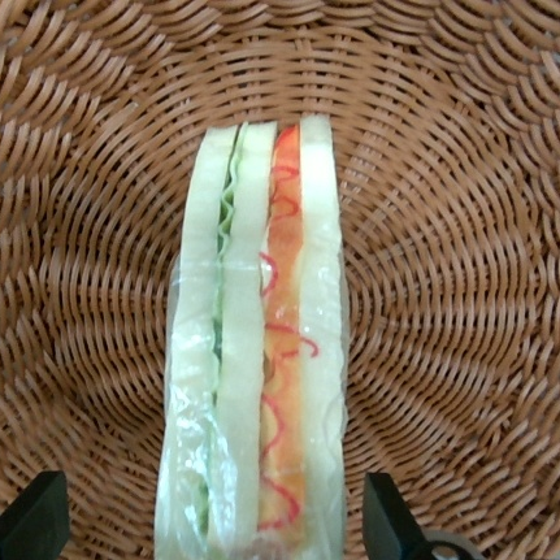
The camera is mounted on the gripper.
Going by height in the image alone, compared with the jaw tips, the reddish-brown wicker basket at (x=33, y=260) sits higher.
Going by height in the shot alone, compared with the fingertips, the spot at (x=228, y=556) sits lower.
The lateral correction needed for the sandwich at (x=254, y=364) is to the right.
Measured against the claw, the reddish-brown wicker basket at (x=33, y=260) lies left.
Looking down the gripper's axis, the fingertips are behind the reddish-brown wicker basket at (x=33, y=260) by 6.6 centimeters.
